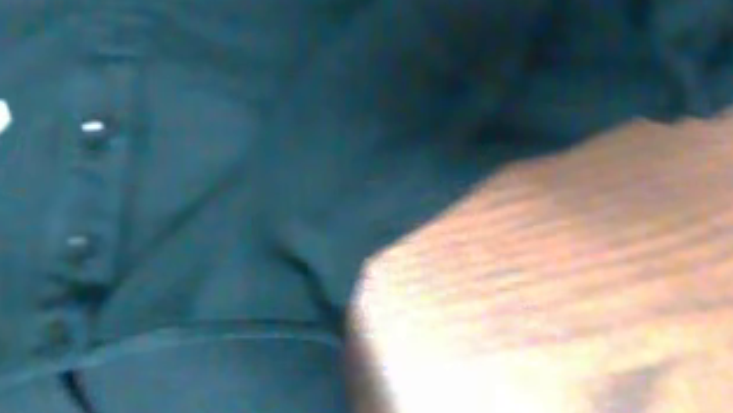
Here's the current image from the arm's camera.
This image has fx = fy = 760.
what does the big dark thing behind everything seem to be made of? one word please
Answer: fabric
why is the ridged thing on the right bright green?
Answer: it isn't green, it's pale tan
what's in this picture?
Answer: a blurry close-up of a dark bluish shirt with a row of buttons, with a pale tan, ribbed-looking object brightly lit at the lower right.
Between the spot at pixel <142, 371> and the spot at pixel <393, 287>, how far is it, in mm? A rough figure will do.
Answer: 97 mm
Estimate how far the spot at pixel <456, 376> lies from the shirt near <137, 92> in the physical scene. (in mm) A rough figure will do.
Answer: 169 mm
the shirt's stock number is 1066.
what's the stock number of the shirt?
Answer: 1066
